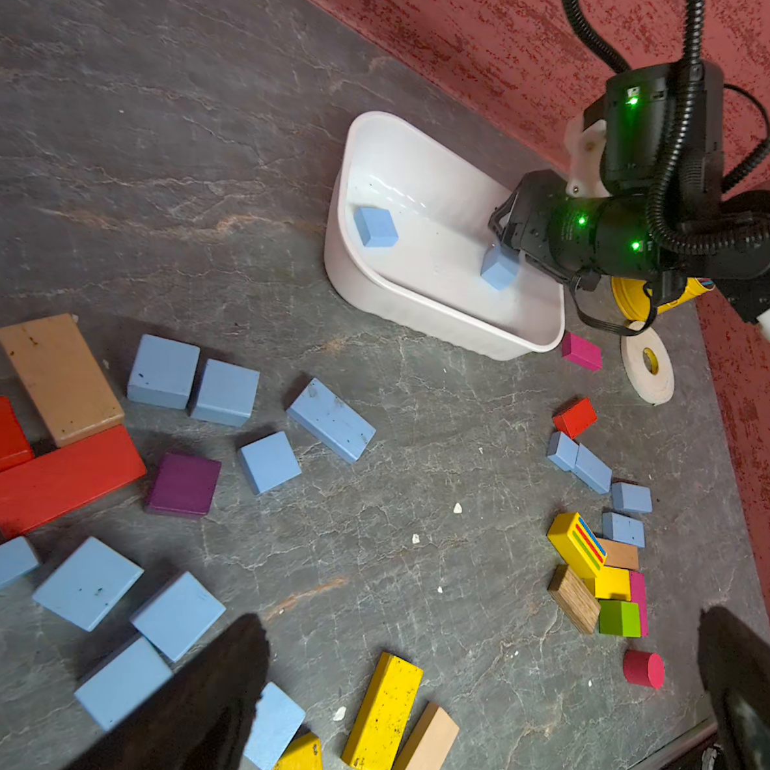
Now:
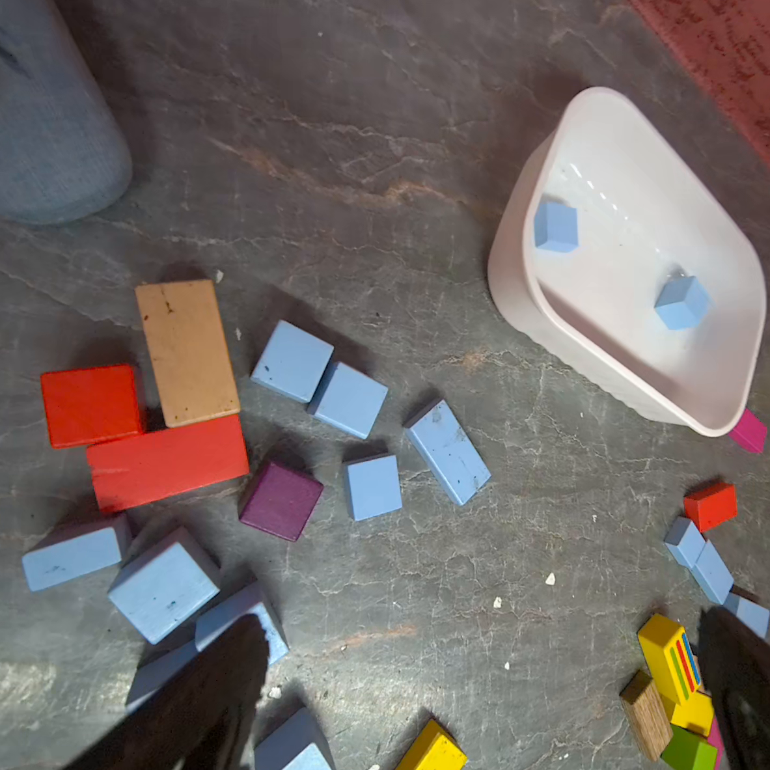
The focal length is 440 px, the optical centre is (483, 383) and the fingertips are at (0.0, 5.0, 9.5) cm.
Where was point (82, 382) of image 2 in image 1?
out of view
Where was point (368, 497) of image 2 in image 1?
[267, 467]
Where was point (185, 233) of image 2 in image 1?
[32, 289]
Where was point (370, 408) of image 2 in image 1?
[247, 392]
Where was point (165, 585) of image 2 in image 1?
[88, 575]
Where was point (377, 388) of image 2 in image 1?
[250, 373]
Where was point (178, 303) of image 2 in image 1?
[41, 336]
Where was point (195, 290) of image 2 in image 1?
[55, 323]
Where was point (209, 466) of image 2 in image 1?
[106, 476]
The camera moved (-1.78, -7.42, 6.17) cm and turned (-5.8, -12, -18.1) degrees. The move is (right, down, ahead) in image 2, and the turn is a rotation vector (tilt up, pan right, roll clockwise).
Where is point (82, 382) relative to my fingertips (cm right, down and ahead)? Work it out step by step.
In image 1: out of view, so can't triangulate
Estimated depth ≈ 17.9 cm
Right of the camera = (x − centre x) × depth ÷ focal length = (82 − 483) × 17.9 ÷ 440 = -16.3 cm
Down from the camera = (y − centre y) × depth ÷ focal length = (382 − 383) × 17.9 ÷ 440 = 0.0 cm
From the fingertips = (right, down, depth) − fingertips = (-16.3, 0.0, 17.9) − (0.0, 5.0, 9.5) = (-16.3, -5.0, 8.4) cm
Between the fingers? no
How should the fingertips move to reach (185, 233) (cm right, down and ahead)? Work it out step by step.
In image 1: (32, 289)
Lens distortion: small
Without the rotation = (32, 289) rotated by (5.8, 12, 18.1) degrees = (224, 153)
Parallax in y = 153 − 233 = -80 px
Pixels from centre = 153 − 383 = -230 px
Depth = (focal length × move down − pixels from centre × move ahead) ÷ parallax = (440 × (-7.42) − (-230) × 6.17) ÷ (-80) = (-3264.8 − (-1419.1)) ÷ (-80) = -1845.7 ÷ (-80) = 23.1 cm
Right of the camera ≈ -15.7 cm
Down from the camera ≈ -7.4 cm
From the fingertips = (right, down, depth) − fingertips = (-15.7, -7.4, 23.1) − (0.0, 5.0, 9.5) = (-15.7, -12.4, 13.6) cm
Between the fingers? no
